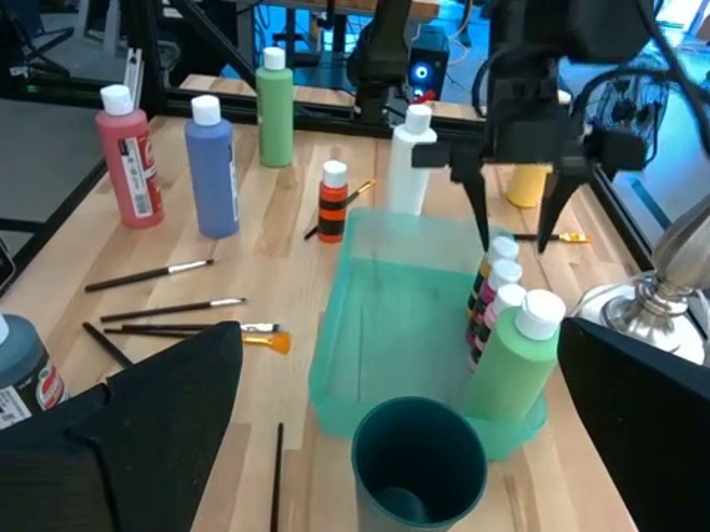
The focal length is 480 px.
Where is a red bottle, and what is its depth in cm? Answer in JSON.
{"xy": [122, 118], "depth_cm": 49.3}
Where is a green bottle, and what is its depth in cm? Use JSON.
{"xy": [272, 76], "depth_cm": 62.6}
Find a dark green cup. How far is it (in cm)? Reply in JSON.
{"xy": [417, 455], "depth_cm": 34.4}
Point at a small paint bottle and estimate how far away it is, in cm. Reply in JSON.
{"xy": [332, 206], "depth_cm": 55.8}
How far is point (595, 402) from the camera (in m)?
0.09
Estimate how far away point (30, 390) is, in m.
0.29
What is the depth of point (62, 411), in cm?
6.4
